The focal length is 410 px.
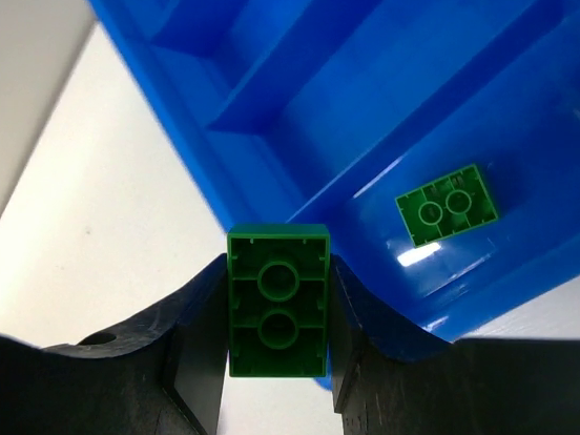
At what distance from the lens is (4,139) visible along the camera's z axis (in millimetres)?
490

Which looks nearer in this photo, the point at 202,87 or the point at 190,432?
the point at 190,432

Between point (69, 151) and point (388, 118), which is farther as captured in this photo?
point (69, 151)

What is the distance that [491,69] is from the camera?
205 millimetres

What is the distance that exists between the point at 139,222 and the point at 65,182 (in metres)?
0.143

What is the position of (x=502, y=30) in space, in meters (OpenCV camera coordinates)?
(0.090, -0.079, 0.171)

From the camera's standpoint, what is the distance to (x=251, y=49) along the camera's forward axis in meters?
0.307

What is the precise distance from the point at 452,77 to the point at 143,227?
0.321 meters

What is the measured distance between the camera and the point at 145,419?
65mm

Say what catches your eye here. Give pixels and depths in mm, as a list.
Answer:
- dark green brick (277,302): 131 mm
- lighter green brick (447,203): 219 mm

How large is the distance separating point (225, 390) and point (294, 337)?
27.5cm

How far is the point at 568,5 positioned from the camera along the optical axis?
176 millimetres

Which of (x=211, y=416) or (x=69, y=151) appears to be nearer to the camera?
(x=211, y=416)

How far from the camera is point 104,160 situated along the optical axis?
1.429ft

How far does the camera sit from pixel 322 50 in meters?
0.259

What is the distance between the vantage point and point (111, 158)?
428 mm

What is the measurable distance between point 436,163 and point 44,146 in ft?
1.543

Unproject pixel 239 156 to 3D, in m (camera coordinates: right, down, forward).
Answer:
(-0.034, -0.041, 0.273)
